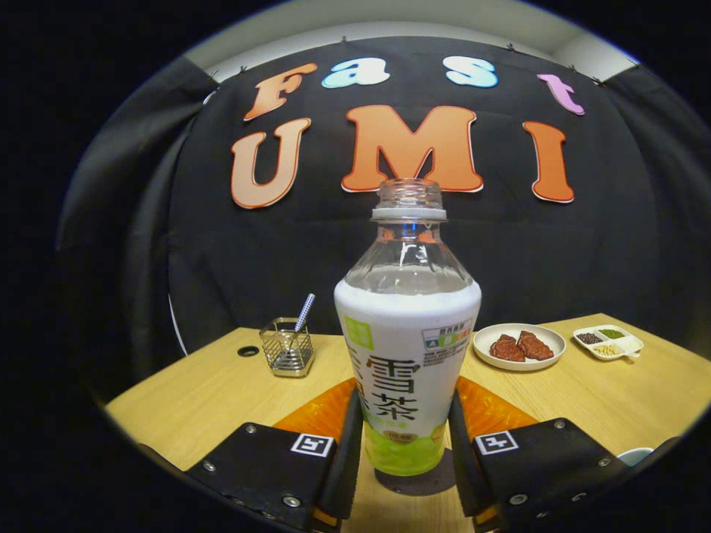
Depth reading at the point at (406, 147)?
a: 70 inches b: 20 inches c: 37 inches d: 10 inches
b

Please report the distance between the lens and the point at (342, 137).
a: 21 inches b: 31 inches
a

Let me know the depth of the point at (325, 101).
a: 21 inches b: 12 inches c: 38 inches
a

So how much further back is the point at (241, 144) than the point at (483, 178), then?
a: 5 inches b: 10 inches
a

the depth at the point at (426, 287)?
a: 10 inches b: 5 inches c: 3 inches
c

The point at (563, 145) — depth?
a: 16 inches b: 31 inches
a

